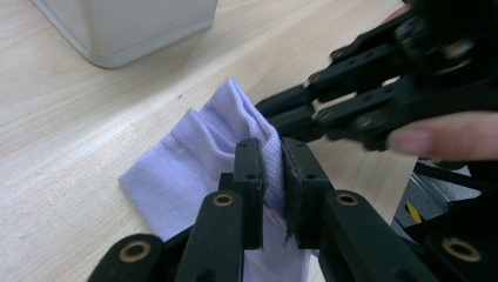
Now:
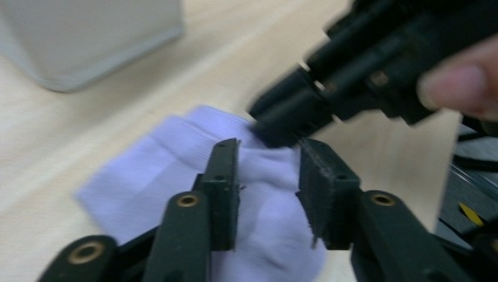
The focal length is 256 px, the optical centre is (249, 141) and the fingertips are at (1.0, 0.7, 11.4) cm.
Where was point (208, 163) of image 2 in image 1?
[235, 163]
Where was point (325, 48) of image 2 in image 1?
[328, 72]
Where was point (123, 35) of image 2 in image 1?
[167, 24]
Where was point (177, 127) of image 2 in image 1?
[196, 122]
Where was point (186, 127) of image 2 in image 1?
[202, 123]
